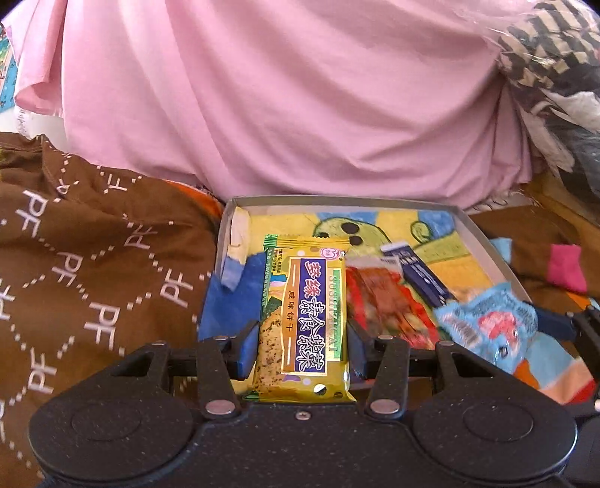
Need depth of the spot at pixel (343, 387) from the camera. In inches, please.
5 inches
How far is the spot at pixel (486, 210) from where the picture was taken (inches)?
16 inches
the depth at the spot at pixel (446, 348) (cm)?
9 centimetres
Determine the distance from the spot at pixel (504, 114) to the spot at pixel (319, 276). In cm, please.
58 centimetres
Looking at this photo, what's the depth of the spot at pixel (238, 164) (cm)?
35 centimetres
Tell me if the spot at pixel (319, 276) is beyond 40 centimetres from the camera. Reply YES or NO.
NO
